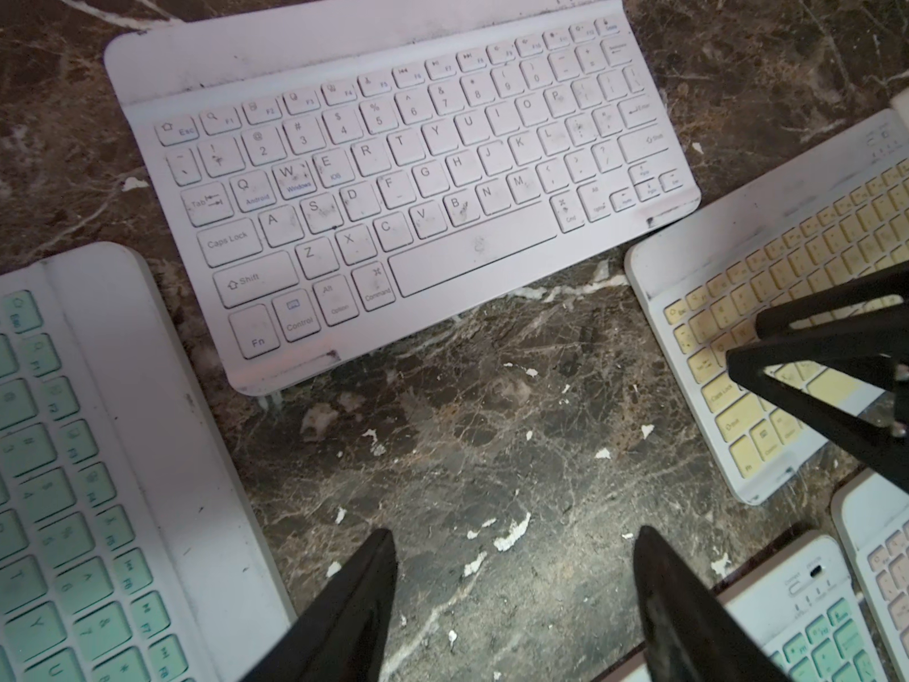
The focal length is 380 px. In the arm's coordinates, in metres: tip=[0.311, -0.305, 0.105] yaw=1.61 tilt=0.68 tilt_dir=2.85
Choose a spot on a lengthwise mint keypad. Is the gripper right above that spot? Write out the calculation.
Lengthwise mint keypad: pixel (71, 614)
Where the gripper would land: (464, 480)
Error right in the image ≈ -0.140 m
Error up in the image ≈ -0.037 m
Image right, in the arm's axes = (cos(yaw), sin(yaw)) = (cos(1.61), sin(1.61)) = (-0.039, 0.999)
Image up, in the arm's axes = (-sin(yaw), cos(yaw)) = (-0.999, -0.039)
Move = error right * image right + error up * image up = -0.140 * (-0.039, 0.999) + (-0.037) * (-0.999, -0.039) = (0.042, -0.138) m
Target = tip + move = (0.311, -0.305) + (0.042, -0.138) = (0.353, -0.443) m
Distance to move = sqrt(0.042^2 + (-0.138)^2) = 0.144 m
Lined up (within 0.02 m)? 0.144 >= 0.02, so no
